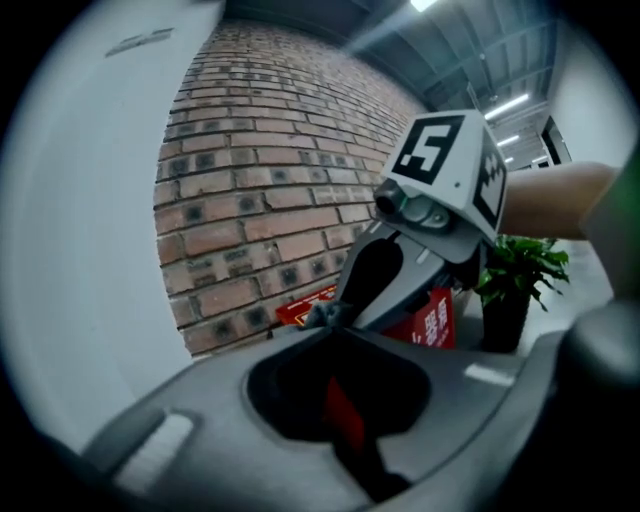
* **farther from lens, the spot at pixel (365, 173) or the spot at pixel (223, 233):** the spot at pixel (365, 173)
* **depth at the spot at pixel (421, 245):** 3.9 inches
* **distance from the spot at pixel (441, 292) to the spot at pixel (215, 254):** 18.0 inches
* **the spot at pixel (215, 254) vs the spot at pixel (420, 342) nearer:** the spot at pixel (420, 342)
